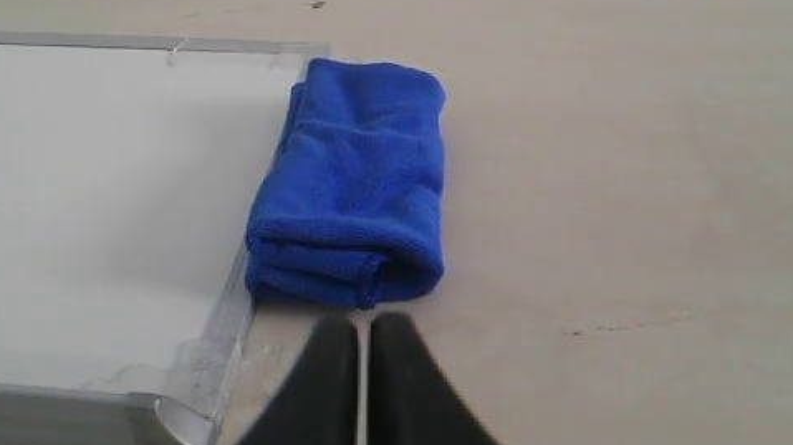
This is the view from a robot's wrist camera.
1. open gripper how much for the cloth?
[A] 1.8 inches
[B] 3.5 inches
B
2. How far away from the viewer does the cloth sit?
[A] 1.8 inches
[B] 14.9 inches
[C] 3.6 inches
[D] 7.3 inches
B
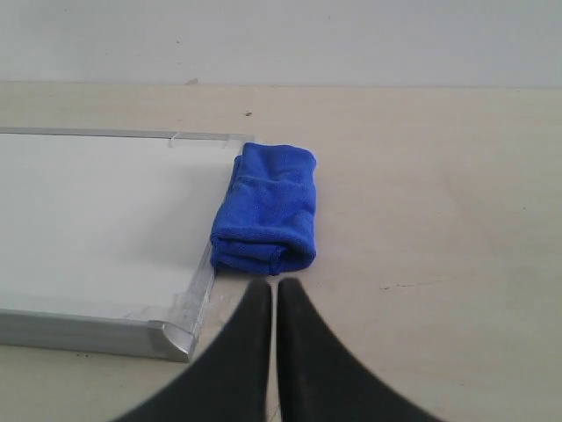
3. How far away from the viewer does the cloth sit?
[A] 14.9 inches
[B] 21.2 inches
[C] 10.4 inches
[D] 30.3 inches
A
